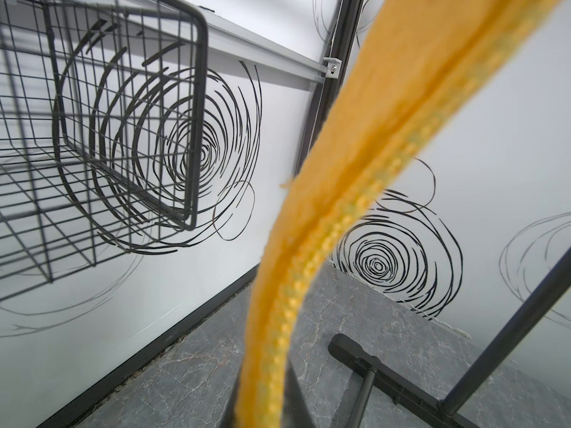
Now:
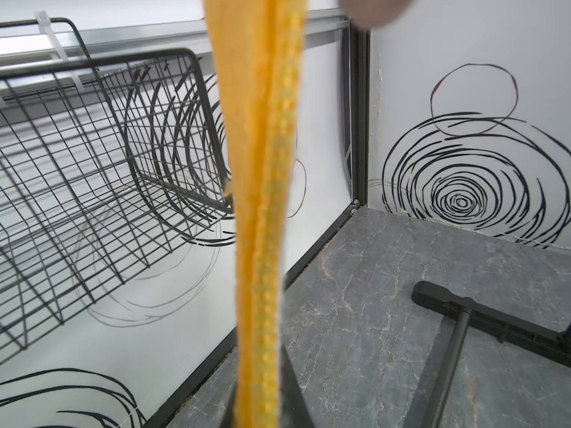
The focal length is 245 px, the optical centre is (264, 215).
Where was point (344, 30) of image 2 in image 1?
[318, 85]
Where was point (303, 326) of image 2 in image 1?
[218, 364]
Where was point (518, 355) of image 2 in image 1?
[407, 418]
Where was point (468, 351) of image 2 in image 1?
[369, 411]
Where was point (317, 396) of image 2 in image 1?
out of view
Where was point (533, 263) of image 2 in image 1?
[423, 332]
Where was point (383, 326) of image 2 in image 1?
[298, 374]
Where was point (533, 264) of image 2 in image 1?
[423, 333]
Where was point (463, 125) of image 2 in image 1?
[392, 202]
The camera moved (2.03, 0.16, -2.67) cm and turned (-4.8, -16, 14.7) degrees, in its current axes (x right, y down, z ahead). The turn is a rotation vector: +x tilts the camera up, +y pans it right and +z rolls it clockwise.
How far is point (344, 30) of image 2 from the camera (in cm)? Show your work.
Same point in image 1: (318, 85)
Lens distortion: small, but non-square pixels can throw off triangulation
Depth ≈ 49.3 cm
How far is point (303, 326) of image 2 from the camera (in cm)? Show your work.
Same point in image 1: (218, 364)
Lens distortion: small, but non-square pixels can throw off triangulation
Depth ≈ 39.3 cm
